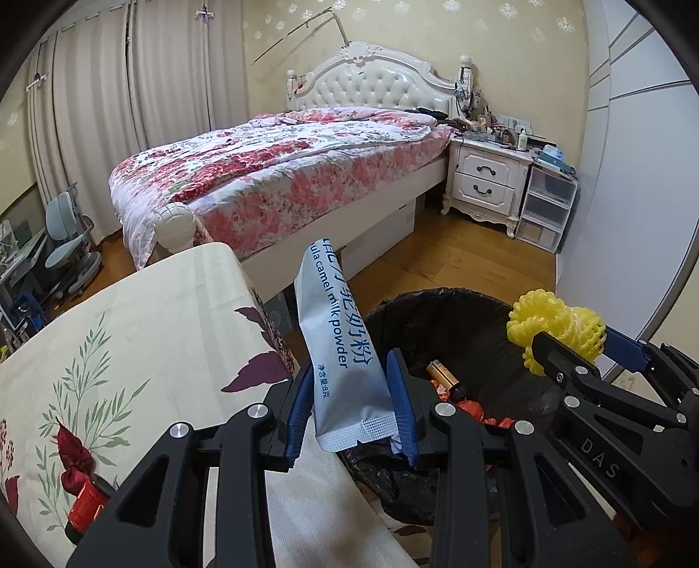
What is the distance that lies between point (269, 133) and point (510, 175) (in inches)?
53.84

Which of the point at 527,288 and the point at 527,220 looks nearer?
the point at 527,288

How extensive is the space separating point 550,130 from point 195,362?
2.184 metres

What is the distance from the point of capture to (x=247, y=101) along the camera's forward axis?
2403mm

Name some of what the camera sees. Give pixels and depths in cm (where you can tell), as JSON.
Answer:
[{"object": "pale blue milk powder sachet", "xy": [338, 344], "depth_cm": 10.3}, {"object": "white nightstand", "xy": [485, 179], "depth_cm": 140.6}, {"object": "desk chair", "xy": [70, 244]}, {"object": "bed", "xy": [284, 171], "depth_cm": 65.3}, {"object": "bin", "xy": [393, 306], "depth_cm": 31.4}, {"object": "floral cloth", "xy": [130, 349], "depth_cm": 17.9}]

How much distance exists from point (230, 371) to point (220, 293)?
0.093m

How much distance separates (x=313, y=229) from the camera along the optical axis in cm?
83.5

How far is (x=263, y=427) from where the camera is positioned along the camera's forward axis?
70mm

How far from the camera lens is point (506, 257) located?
4.454ft

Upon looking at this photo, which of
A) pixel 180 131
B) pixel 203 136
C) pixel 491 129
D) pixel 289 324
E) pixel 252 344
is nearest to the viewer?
pixel 252 344

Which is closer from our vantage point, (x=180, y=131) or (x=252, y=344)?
(x=252, y=344)

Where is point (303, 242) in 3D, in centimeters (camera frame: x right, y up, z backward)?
(-15.1, 16.0, -82.4)

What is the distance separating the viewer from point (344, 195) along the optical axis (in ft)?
2.881

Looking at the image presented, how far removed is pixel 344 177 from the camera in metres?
0.838

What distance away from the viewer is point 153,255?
47.4 centimetres

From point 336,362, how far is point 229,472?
5.9 cm

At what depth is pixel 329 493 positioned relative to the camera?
117 mm

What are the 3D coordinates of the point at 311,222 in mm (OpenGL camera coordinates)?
(-125, 222, -808)
